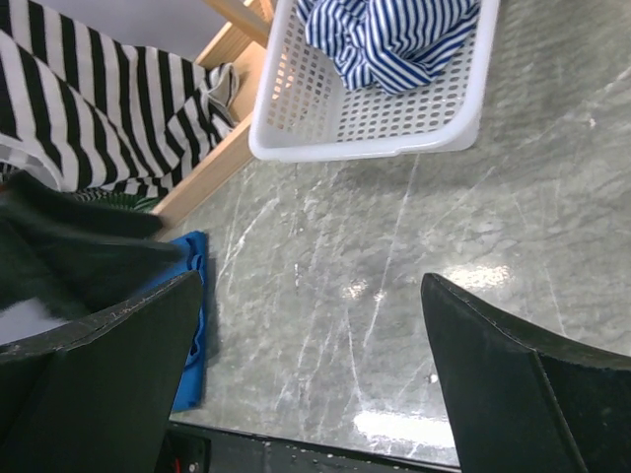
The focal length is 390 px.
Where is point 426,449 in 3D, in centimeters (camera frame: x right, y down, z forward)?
(9.5, 19.9, 35.4)

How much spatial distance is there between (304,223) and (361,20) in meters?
0.247

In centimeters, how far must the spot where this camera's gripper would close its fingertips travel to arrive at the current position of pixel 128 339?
6.9

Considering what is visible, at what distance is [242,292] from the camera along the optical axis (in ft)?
1.844

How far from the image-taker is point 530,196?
34.3 cm

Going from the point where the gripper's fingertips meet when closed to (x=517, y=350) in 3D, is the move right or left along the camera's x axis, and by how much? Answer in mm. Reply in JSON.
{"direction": "right", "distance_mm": 44}

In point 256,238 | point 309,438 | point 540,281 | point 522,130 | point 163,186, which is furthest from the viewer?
point 163,186

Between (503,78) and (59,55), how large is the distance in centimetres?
59.6

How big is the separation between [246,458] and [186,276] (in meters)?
0.444

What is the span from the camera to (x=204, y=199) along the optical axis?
0.668 m

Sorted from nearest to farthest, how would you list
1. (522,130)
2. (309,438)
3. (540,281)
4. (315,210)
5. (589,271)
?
(589,271) → (540,281) → (522,130) → (309,438) → (315,210)

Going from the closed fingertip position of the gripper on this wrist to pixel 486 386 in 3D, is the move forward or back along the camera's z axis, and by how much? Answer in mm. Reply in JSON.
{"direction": "back", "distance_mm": 59}

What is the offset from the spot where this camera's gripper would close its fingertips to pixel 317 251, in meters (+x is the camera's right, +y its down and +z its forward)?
(-0.002, 0.003, 0.337)

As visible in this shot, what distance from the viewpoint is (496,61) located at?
0.390 metres

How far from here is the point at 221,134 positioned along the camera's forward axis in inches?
25.12

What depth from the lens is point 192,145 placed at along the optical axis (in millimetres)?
689

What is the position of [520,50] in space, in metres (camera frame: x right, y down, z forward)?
(0.193, -0.181, 0.377)

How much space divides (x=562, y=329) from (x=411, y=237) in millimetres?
159

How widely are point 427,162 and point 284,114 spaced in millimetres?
178

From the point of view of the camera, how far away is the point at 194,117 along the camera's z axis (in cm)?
68.0

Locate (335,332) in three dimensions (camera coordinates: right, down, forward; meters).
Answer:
(0.014, 0.112, 0.445)

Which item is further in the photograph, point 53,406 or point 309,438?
point 309,438

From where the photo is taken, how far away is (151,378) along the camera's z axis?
0.109m

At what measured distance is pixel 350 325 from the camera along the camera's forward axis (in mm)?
434

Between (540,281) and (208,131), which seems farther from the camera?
(208,131)

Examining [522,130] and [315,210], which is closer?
[522,130]

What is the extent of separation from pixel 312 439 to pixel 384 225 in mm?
255
